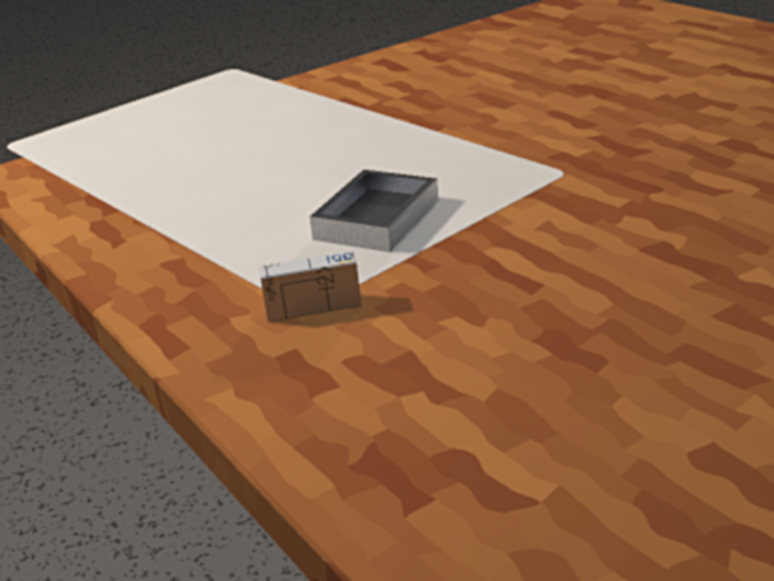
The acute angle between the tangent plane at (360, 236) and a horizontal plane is 90 deg.
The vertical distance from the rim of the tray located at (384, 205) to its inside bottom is 1.2 centimeters.
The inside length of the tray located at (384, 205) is 6.4 centimeters.
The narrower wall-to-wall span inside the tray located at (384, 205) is 4.5 centimeters.
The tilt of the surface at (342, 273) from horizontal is 88 deg.
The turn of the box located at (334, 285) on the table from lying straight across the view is 10 deg.
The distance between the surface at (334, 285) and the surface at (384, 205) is 12.3 centimeters.
